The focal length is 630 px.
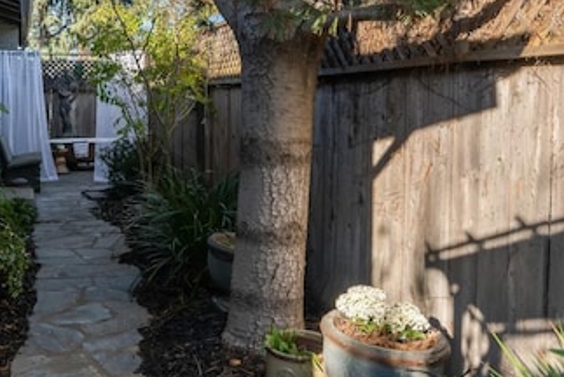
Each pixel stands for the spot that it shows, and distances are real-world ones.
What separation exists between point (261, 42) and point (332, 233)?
1.44 metres

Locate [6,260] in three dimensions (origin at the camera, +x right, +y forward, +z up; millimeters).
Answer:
(-2009, 4387, -538)

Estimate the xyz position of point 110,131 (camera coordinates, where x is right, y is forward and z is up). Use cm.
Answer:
(-327, 1163, 108)

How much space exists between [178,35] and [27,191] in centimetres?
328

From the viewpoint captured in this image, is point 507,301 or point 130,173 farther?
point 130,173

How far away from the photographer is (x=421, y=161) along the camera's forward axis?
343 cm

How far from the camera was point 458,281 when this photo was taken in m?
3.24

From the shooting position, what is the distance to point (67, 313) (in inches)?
176

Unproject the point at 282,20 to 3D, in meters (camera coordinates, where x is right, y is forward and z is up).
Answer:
(0.00, 2.91, 0.78)

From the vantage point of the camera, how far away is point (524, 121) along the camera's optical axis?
111 inches

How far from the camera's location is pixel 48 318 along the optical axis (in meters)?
4.35

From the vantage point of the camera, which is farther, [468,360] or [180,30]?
[180,30]

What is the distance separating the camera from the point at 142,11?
6.85 m

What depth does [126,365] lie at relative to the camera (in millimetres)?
3723

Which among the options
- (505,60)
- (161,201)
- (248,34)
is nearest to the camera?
(505,60)

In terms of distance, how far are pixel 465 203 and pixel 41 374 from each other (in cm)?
245

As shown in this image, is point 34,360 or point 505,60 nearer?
point 505,60

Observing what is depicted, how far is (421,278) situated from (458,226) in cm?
40

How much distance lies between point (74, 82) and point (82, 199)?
4.32 metres

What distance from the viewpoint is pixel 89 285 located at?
16.8ft

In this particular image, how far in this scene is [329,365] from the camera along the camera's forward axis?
296cm

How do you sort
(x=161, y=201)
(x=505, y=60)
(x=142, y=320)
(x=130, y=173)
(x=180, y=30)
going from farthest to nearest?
1. (x=130, y=173)
2. (x=180, y=30)
3. (x=161, y=201)
4. (x=142, y=320)
5. (x=505, y=60)

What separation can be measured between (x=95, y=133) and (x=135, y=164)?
13.6 ft
